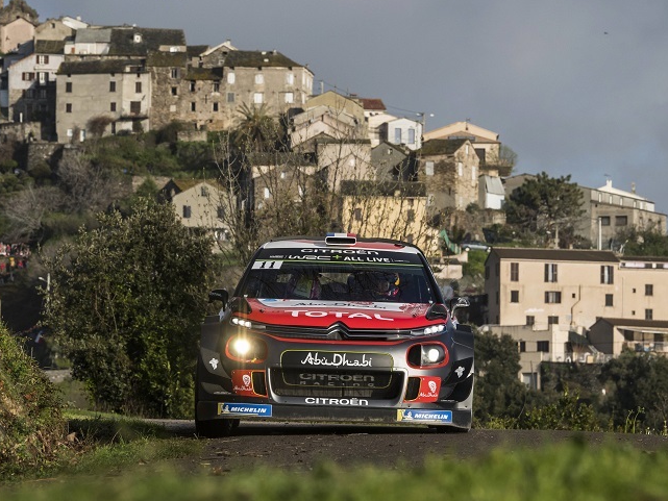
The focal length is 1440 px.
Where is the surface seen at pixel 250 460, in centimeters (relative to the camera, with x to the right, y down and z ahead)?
(-57, 144, 983)

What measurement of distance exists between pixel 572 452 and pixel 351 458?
4.44m

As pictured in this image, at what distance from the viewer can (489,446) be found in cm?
1051

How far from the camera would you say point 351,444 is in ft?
36.4

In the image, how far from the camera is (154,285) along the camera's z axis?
27247mm

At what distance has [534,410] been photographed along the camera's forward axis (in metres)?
20.8

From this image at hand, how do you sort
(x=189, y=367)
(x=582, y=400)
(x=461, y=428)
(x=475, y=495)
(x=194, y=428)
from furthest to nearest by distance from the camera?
(x=582, y=400) > (x=189, y=367) > (x=194, y=428) > (x=461, y=428) > (x=475, y=495)

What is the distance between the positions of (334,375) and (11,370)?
2597mm

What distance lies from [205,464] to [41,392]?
239 cm

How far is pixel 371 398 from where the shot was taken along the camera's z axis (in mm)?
11511

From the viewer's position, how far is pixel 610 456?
559 cm

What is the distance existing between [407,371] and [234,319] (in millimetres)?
1496

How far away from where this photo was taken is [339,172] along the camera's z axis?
3472 centimetres

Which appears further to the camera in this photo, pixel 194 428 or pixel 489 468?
pixel 194 428

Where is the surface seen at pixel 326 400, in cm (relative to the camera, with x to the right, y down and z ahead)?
(-6, 119, 1148)

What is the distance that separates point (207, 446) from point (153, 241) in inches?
667

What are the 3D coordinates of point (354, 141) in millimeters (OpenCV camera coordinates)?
(565, -2965, 39065)

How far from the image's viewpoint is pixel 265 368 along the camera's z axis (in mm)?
11519

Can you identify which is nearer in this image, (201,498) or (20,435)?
(201,498)

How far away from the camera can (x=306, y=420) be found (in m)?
11.5

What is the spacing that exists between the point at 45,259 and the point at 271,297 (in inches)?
682

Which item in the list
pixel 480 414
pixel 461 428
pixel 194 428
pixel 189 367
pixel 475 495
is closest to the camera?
pixel 475 495
